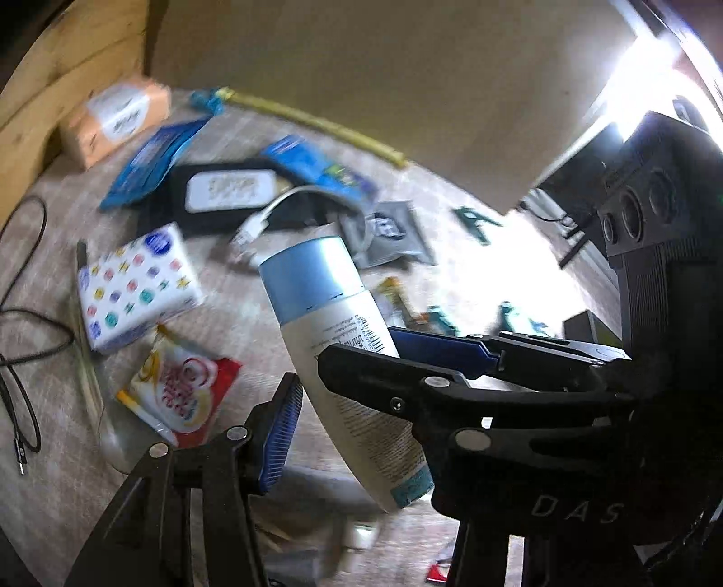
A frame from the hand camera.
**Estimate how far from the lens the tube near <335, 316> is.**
approximately 108 millimetres

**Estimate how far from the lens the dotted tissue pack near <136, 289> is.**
approximately 113 millimetres

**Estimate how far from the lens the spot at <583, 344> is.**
approximately 99 millimetres

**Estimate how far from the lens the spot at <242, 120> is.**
approximately 228 millimetres

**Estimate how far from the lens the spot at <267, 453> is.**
approximately 71 millimetres

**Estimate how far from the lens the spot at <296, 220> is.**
approximately 193 millimetres

